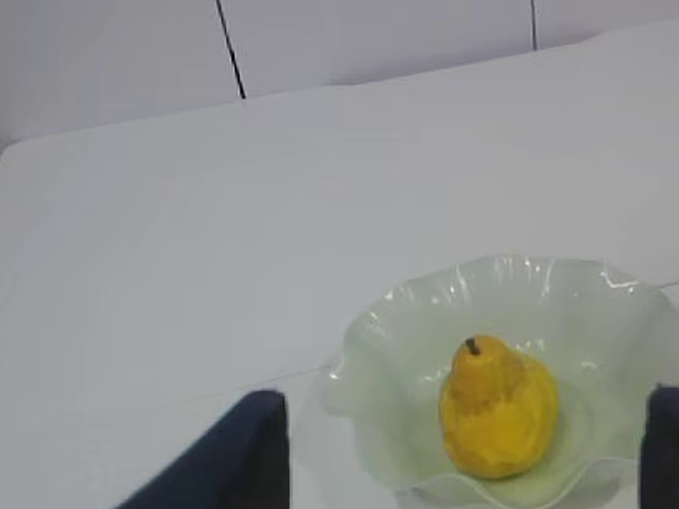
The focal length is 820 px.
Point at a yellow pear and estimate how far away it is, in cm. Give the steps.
Location: (498, 393)
Opposite edges: (441, 389), (553, 435)
Span in pixels = √((553 - 441)² + (435 - 389)²) = 121 px
Physical span ≈ 6.7 cm
Distance from the camera = focal length × physical span / span in pixels = 820 × 6.7 / 121 = 45.4 cm
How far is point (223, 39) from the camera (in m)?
1.039
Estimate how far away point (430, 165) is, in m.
0.843
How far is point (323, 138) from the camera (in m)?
0.936
